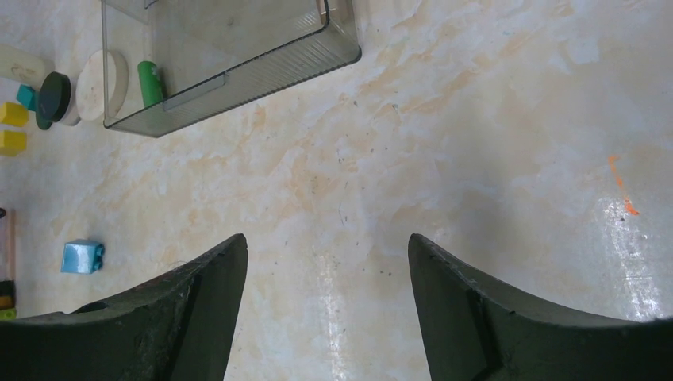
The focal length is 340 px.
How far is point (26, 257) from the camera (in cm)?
47.5
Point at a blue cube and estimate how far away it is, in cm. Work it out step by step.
Pixel: (82, 252)
Endpoints: (81, 273), (84, 240)
Span in the image = √((84 - 81)² + (273 - 240)²) = 33 px
Physical span ≈ 3.6 cm
Distance from the camera = focal length · physical span / span in the image = 340 · 3.6 / 33 = 37.1 cm
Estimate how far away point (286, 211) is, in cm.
26.3
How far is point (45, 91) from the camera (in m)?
0.425
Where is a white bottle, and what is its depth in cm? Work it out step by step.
Pixel: (24, 67)
Endpoints: (17, 80), (28, 53)
Span in the image = √((28 - 17)² + (80 - 53)²) = 29 px
Physical span ≈ 4.0 cm
Distance from the camera = focal length · physical span / span in the image = 340 · 4.0 / 29 = 46.9 cm
